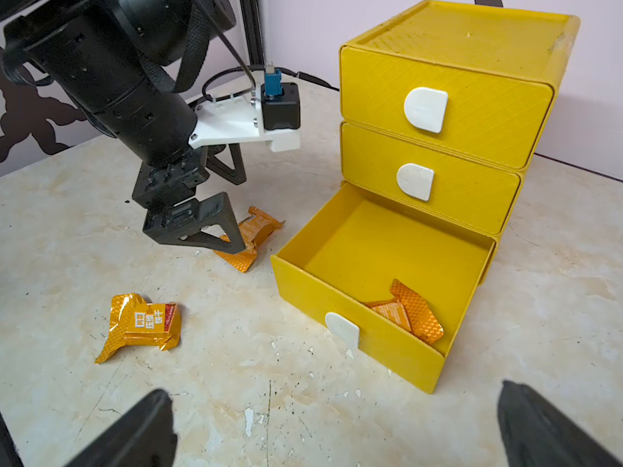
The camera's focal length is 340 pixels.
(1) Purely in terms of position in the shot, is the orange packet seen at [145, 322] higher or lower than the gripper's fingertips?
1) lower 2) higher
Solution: 2
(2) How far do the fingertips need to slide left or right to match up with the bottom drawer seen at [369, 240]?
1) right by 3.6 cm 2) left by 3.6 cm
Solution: 1
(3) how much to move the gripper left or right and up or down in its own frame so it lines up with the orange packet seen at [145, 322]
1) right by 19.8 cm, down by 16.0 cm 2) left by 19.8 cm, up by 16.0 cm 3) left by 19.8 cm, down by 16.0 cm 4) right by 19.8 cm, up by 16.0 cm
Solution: 3
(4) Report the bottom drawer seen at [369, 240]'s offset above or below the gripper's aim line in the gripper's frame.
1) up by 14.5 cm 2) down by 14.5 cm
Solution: 2
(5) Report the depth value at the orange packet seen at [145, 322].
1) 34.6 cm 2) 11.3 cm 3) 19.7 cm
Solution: 1
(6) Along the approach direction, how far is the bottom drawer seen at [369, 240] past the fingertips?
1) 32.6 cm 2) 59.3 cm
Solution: 1
